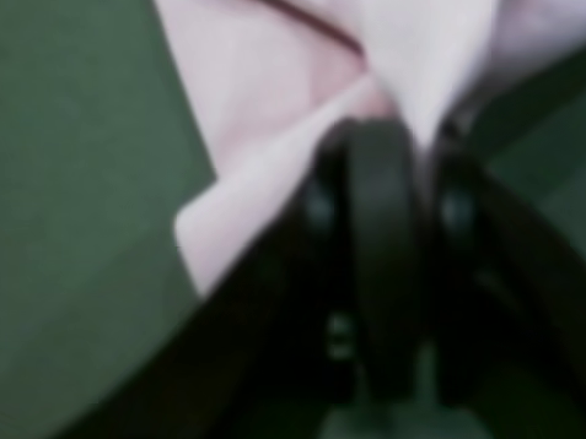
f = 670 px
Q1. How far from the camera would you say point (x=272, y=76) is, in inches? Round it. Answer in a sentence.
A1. That's 5 inches.

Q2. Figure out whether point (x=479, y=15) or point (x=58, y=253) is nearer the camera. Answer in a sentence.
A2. Point (x=479, y=15) is in front.

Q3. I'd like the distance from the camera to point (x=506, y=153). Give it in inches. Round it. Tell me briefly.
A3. 5 inches, roughly.

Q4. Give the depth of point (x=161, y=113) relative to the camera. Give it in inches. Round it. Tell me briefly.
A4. Depth: 6 inches.

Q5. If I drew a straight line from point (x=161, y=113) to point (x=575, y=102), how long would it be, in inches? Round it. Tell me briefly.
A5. Somewhere around 3 inches.

